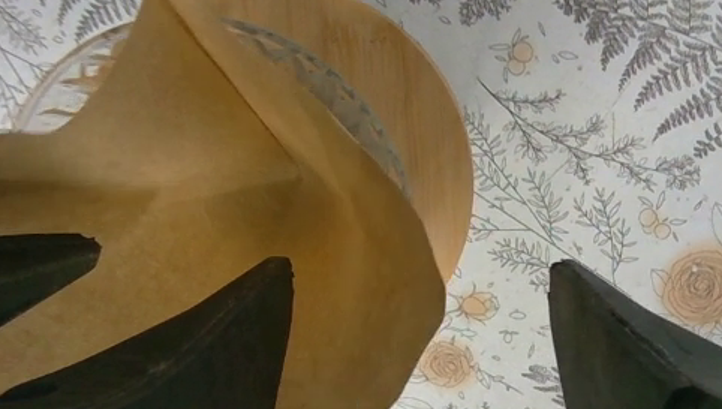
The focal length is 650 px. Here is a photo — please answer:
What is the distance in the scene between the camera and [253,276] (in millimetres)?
130

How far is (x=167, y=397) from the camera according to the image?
8.1 centimetres

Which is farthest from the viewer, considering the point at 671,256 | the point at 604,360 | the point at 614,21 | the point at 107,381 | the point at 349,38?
the point at 671,256

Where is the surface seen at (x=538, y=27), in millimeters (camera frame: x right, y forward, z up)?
(86, 305, 85)

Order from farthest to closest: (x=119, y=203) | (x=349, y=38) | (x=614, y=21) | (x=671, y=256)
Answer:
(x=671, y=256) > (x=614, y=21) > (x=349, y=38) > (x=119, y=203)

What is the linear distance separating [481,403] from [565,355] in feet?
0.795

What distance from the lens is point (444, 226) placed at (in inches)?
7.48

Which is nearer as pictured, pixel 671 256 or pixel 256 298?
pixel 256 298

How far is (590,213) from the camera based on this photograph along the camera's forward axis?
32.2 cm

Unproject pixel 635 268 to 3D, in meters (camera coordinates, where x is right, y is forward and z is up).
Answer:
(0.143, 0.325, -0.034)

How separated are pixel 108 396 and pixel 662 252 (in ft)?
1.005

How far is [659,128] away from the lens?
306 millimetres

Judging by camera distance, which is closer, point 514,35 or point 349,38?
point 349,38

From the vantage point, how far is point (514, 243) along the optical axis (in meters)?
0.332

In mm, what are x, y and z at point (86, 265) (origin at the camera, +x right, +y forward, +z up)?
(-58, 145, -13)

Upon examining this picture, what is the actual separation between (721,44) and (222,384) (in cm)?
29.0

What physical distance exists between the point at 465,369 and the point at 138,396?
0.984 ft

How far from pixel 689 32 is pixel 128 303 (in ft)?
0.889

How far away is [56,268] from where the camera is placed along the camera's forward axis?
135mm

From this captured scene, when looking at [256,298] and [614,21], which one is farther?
[614,21]

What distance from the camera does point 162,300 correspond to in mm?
168

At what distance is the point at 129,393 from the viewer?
0.246 feet

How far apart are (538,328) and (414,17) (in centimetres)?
17.5
